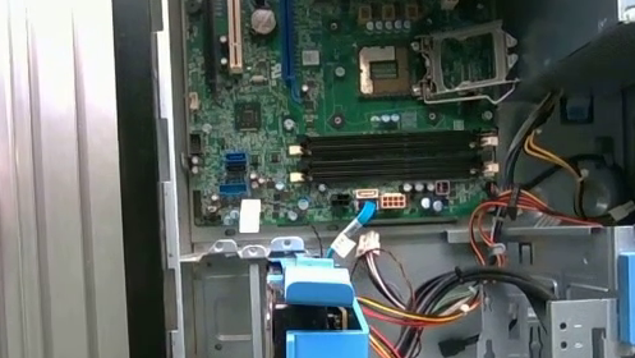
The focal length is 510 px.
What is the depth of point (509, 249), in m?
0.383
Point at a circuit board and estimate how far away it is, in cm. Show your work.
Pixel: (320, 38)
Opposite edges: (187, 81), (498, 75)
Span in pixels = √((498 − 187)² + (81 − 75)²) = 311 px
Actual span ≈ 24.2 cm
Distance = focal length × actual span ÷ span in pixels = 510 × 24.2 ÷ 311 = 39.7 cm
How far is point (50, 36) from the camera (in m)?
0.426
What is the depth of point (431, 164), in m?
0.396
